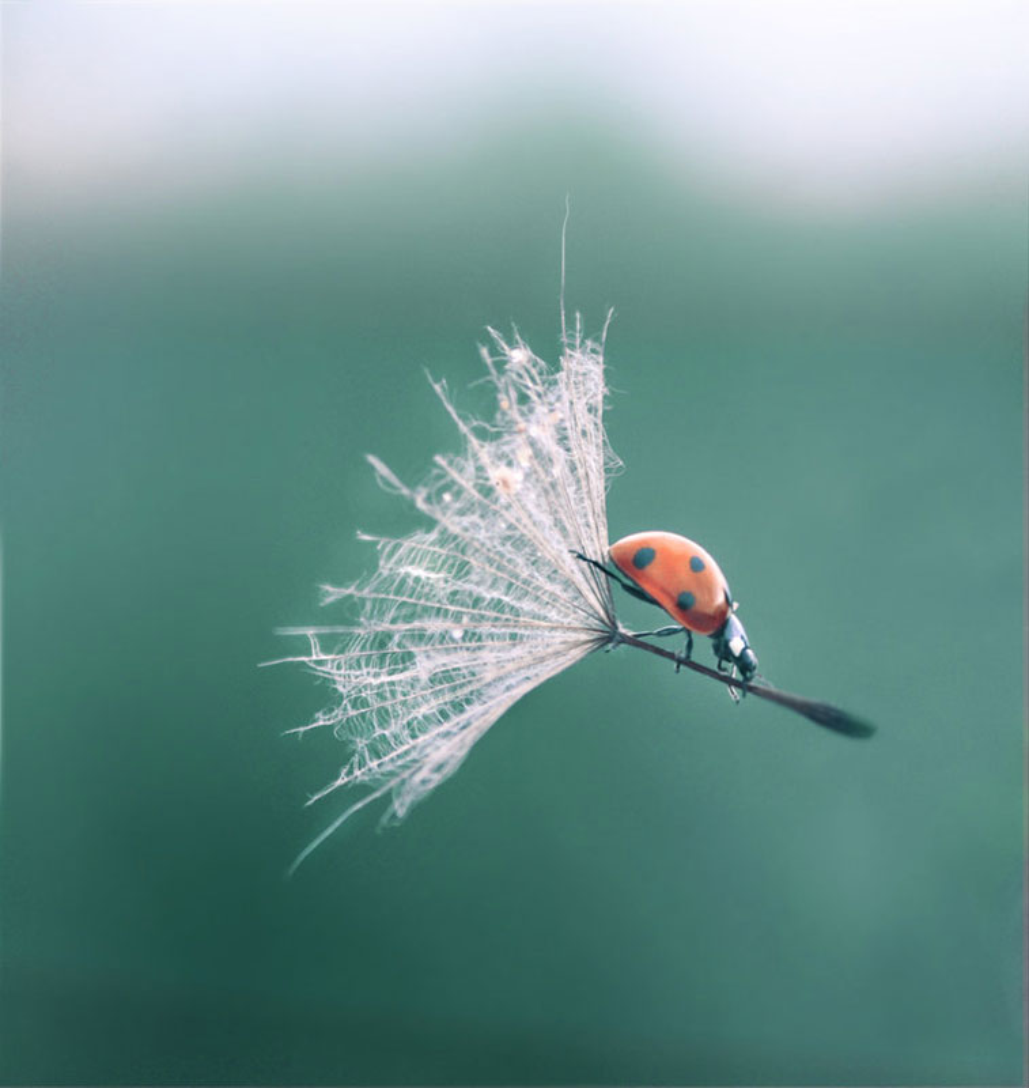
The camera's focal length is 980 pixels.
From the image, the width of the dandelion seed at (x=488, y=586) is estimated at 25 mm.
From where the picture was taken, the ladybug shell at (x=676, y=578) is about 41 mm away.
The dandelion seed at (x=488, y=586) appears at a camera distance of 43 mm.
